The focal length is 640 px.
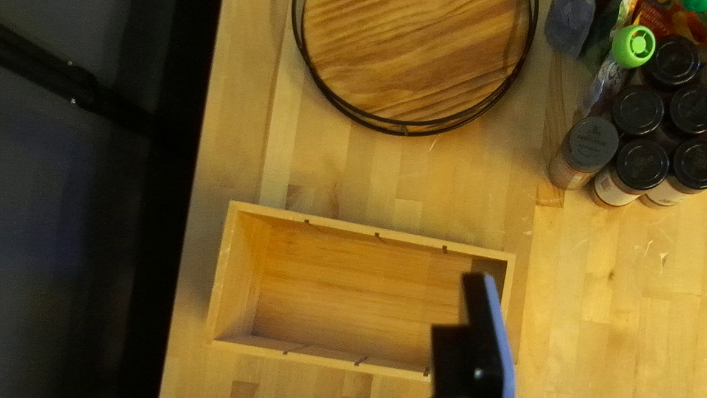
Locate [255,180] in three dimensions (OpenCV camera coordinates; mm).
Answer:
(-100, -18, 679)

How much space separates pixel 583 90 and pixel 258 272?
0.374 meters

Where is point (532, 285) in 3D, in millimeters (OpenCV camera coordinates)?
(177, 85, 615)

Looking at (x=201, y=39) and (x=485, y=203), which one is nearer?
(x=485, y=203)

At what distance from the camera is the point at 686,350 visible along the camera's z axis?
0.582 metres

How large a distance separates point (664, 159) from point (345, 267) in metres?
0.311

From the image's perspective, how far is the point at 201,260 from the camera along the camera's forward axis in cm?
67.3

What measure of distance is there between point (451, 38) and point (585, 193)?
204mm

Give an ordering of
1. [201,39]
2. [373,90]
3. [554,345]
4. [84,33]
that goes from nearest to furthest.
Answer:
1. [554,345]
2. [373,90]
3. [84,33]
4. [201,39]

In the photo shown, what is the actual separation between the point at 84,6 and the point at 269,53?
0.766 ft

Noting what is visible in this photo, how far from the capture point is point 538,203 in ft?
2.063

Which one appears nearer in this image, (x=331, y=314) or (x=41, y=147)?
(x=331, y=314)

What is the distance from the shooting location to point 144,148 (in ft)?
2.906

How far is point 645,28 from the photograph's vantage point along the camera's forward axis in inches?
19.45

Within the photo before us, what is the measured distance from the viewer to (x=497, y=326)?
0.121 m

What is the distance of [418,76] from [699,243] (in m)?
0.322

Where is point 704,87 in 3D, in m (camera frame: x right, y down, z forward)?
(0.296, -0.094, 0.524)

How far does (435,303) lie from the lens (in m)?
0.621

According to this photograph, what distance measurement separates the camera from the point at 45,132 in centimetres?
70.7

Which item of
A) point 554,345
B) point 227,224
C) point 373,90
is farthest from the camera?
point 373,90

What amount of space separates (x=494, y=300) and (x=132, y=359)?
0.828m

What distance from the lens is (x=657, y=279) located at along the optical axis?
0.598 metres

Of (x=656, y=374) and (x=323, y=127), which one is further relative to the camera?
(x=323, y=127)
